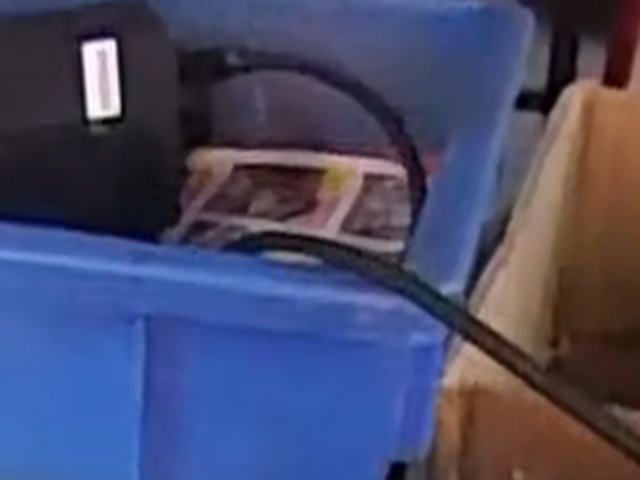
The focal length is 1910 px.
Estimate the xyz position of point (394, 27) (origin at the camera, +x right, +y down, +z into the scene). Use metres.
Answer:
(0.027, -0.077, 0.701)

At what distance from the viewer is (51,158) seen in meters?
0.62

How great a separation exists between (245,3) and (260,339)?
1.016 ft

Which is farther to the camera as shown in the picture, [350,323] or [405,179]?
[405,179]

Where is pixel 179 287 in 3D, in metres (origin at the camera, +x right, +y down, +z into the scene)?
(-0.031, 0.011, 0.430)

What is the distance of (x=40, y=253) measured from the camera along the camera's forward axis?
0.44 m

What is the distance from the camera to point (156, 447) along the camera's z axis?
0.46 metres

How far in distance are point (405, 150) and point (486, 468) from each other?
0.12 m

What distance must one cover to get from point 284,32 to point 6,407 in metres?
0.28

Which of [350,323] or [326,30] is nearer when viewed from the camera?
[350,323]

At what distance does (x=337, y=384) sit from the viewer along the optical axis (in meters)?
0.43

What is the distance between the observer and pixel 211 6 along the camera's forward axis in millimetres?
721

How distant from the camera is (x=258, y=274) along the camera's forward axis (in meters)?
0.43

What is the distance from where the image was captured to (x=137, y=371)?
444 millimetres

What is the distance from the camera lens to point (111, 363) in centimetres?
44.9

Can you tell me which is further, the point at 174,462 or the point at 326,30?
the point at 326,30

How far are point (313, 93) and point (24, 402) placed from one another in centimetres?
22.7

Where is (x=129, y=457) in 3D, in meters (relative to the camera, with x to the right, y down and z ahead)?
(-0.046, 0.053, 0.463)

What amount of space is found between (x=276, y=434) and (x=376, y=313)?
47 millimetres

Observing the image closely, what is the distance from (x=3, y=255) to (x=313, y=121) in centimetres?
25.6

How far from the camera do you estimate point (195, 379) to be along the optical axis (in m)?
0.44
